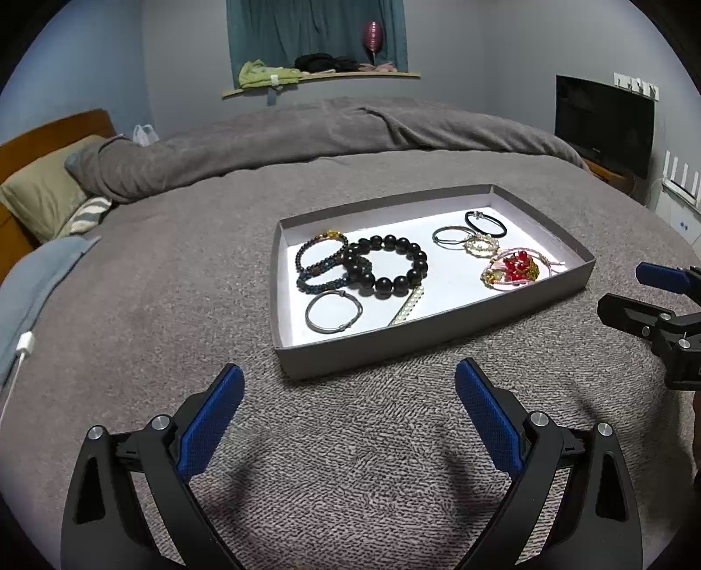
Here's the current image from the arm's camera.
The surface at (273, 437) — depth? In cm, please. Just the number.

14.0

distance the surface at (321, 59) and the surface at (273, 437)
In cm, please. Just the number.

242.8

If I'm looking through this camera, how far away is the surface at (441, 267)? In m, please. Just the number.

0.249

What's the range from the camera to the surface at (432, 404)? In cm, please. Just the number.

14.7

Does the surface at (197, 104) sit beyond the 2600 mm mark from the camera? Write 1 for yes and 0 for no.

0

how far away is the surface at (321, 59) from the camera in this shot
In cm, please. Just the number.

158.2

